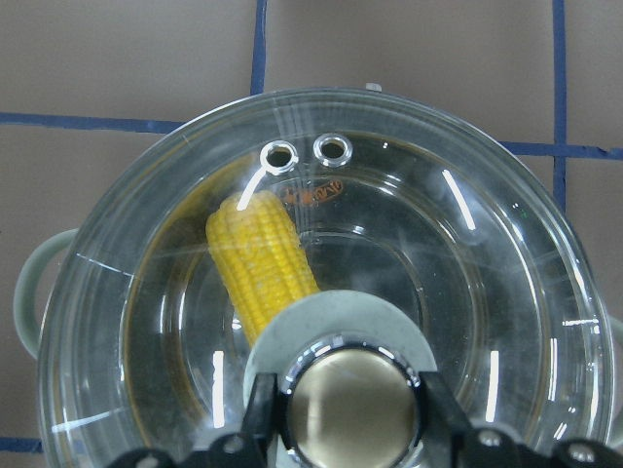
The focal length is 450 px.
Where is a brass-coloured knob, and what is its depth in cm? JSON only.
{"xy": [343, 391], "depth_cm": 13.2}
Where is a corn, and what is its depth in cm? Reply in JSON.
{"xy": [264, 264], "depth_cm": 23.8}
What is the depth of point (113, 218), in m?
0.195
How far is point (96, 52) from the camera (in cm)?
34.9
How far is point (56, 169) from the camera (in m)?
0.341
